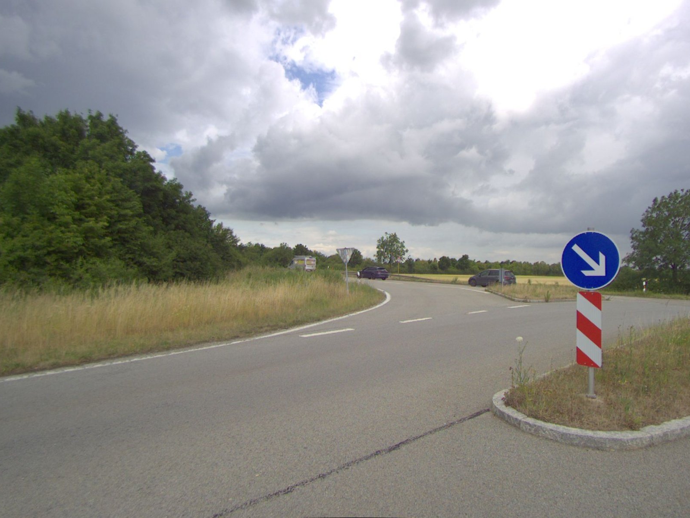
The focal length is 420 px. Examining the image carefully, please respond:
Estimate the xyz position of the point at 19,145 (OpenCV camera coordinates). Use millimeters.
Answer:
(-17184, -5778, 23042)

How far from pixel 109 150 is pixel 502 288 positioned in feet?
73.8

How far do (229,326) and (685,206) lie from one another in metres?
39.6

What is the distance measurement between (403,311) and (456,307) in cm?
215

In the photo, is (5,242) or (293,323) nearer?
(293,323)

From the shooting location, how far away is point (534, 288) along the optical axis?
19956 mm

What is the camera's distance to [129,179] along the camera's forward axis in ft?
80.3

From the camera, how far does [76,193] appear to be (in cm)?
2080

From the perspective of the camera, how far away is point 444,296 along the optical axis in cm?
1855

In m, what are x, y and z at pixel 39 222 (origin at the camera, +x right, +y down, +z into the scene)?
(-13.41, -1.56, 19.09)

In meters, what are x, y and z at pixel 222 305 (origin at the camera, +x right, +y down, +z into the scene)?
(-3.61, 1.34, 12.71)

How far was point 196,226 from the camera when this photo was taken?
118 ft

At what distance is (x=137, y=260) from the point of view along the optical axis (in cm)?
2328

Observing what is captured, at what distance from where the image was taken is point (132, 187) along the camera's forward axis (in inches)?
1044

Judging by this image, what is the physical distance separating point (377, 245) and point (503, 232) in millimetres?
58233

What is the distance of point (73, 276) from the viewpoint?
19.2 meters

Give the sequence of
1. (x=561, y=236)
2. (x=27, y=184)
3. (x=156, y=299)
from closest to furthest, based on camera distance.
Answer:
(x=561, y=236) < (x=156, y=299) < (x=27, y=184)

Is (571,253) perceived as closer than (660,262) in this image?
Yes

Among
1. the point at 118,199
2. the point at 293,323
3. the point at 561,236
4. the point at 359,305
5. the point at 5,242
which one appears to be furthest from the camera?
the point at 118,199

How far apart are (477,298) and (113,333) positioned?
44.2ft

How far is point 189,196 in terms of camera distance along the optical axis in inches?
1187

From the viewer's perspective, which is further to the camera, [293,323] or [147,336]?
[293,323]

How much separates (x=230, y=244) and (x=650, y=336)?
120 ft
